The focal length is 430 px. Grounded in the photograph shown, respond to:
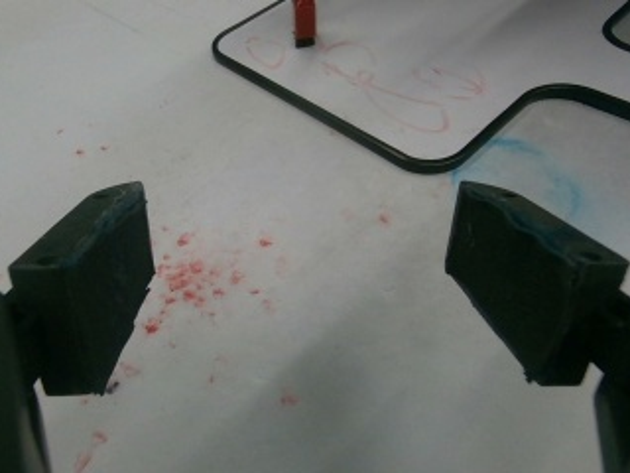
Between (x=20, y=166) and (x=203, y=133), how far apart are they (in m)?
0.091

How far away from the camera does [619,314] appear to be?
0.074 metres

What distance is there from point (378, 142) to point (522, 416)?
0.366 feet

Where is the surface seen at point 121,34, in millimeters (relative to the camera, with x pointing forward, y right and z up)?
(262, -124, 129)

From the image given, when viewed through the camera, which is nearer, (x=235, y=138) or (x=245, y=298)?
(x=245, y=298)

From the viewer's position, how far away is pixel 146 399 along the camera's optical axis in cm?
12.8

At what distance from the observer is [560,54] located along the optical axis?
0.696 ft

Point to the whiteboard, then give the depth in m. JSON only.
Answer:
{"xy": [412, 160], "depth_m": 0.176}

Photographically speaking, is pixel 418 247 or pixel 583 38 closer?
pixel 418 247

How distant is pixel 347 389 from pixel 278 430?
2.3 cm

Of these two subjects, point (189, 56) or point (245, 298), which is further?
point (189, 56)

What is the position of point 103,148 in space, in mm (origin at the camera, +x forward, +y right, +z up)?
(198, -102, 42)

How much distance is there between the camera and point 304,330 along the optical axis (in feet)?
0.458

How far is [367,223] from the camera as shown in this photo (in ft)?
0.537

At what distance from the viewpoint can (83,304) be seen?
2.74 inches

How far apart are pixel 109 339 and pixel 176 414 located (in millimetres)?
57

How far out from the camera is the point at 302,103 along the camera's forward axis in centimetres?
20.3

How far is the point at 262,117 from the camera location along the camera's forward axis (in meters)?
0.204
